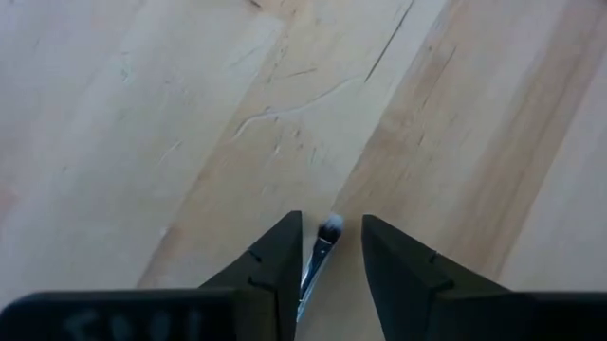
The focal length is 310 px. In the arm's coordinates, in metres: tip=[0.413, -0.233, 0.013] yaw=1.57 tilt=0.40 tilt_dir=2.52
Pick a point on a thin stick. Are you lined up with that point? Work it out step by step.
Thin stick: pixel (321, 248)
Where the gripper would land: (334, 226)
Offset right in the image ≈ -0.007 m
Offset up in the image ≈ -0.005 m
Image right, in the arm's axes = (cos(yaw), sin(yaw)) = (cos(1.57), sin(1.57)) = (0.001, 1.000)
Image up, in the arm's axes = (-sin(yaw), cos(yaw)) = (-1.000, 0.001)
Move = offset right × image right + offset up × image up = -0.007 × (0.001, 1.000) + (-0.005) × (-1.000, 0.001) = (0.005, -0.007) m
Goal = tip + move = (0.413, -0.233) + (0.005, -0.007) = (0.418, -0.240) m
Distance to move = √(0.005² + (-0.007)²) = 0.009 m
Lined up (within 0.02 m)? 0.009 < 0.02, so yes
